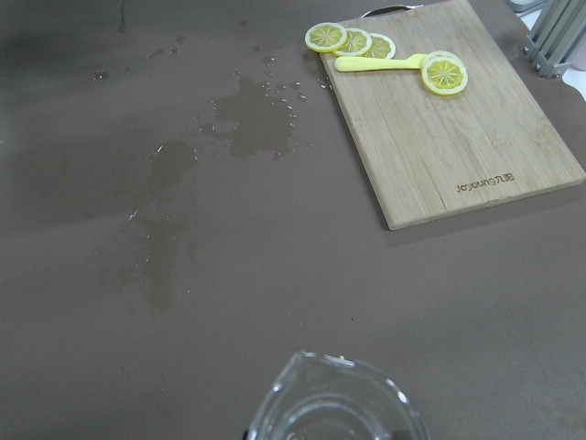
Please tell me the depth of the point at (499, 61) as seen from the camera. About 56.9 cm
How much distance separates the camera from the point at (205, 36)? About 62.5 cm
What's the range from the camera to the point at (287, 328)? About 42.9 cm
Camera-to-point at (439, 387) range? About 40.2 cm
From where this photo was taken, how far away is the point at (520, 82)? About 55.2 cm
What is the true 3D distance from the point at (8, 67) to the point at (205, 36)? About 28.3 cm
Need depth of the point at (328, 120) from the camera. About 55.0 cm
